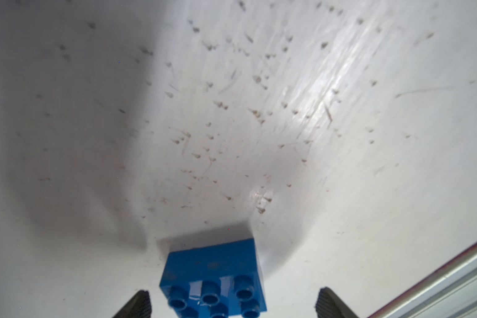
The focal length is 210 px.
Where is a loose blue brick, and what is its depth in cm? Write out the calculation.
Pixel: (213, 272)
Edge pixels: (164, 294), (260, 276)
Apparent size = sqrt((260 - 164)^2 + (294 - 276)^2) = 98 px
True size ≈ 4.7 cm
Depth = focal length * true size / apparent size = 210 * 4.7 / 98 = 10.1 cm
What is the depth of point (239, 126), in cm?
8.0
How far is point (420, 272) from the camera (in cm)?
12.0
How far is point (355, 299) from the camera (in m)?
0.134
